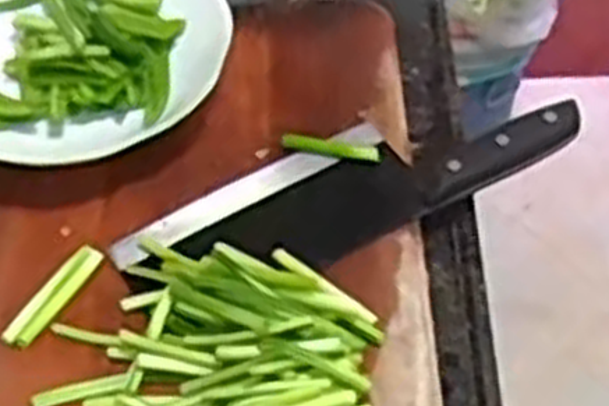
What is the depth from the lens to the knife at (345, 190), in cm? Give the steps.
Edges: (112, 257), (579, 114)
Real span across the line of sight ≈ 29.5 cm
Span in pixels = √((579 − 112)² + (257 − 114)²) = 488 px
Focal length ≈ 1110 px
Distance = focal length × real span ÷ span in pixels = 1110 × 29.5 ÷ 488 = 67.1 cm
